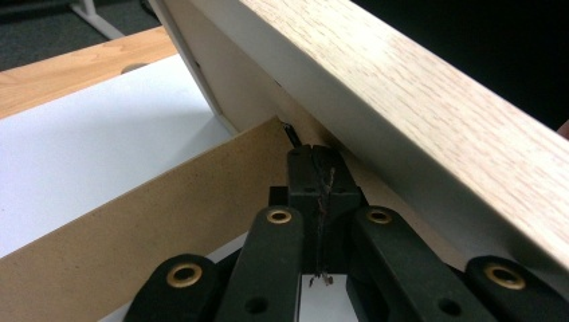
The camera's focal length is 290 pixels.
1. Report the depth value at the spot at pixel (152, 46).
400 mm
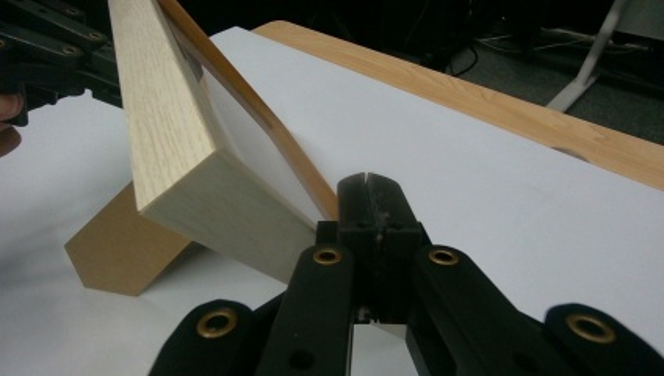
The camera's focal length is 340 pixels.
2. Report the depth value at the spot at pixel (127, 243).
232 mm
